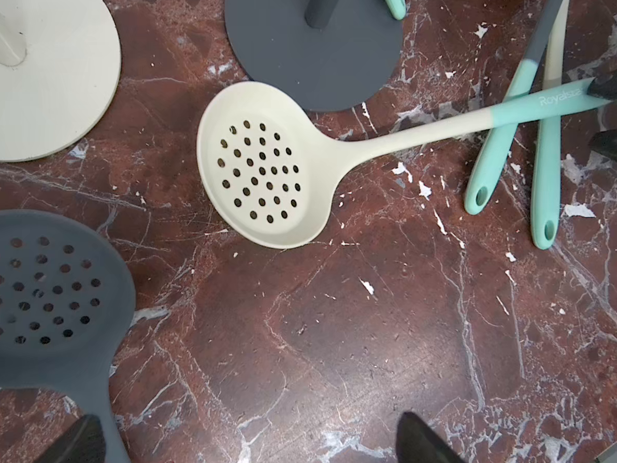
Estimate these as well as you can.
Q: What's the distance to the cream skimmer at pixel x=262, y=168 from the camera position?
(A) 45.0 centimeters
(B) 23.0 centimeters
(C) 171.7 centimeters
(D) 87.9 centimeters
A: (B)
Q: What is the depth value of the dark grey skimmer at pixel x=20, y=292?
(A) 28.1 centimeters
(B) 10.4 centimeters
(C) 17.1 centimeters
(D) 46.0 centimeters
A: (C)
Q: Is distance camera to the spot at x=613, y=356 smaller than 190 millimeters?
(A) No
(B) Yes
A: (A)
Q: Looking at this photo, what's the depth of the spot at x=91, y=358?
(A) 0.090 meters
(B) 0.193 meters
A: (B)
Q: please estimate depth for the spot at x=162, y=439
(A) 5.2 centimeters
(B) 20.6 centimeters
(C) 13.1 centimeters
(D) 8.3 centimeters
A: (B)
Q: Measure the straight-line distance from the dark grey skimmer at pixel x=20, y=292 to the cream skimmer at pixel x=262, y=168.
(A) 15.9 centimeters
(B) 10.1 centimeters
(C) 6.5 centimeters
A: (A)
